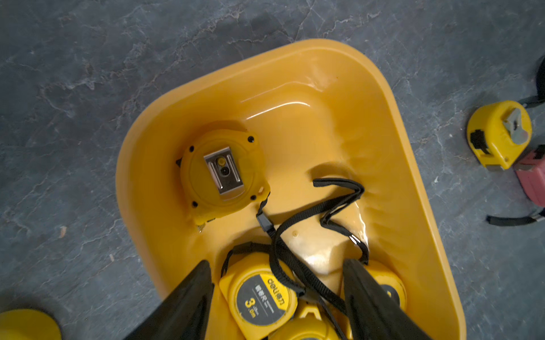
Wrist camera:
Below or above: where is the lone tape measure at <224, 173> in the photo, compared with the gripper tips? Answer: above
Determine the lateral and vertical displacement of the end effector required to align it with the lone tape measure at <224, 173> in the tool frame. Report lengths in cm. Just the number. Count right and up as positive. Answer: -3.6, 2.1
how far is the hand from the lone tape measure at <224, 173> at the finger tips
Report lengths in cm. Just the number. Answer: 7.1
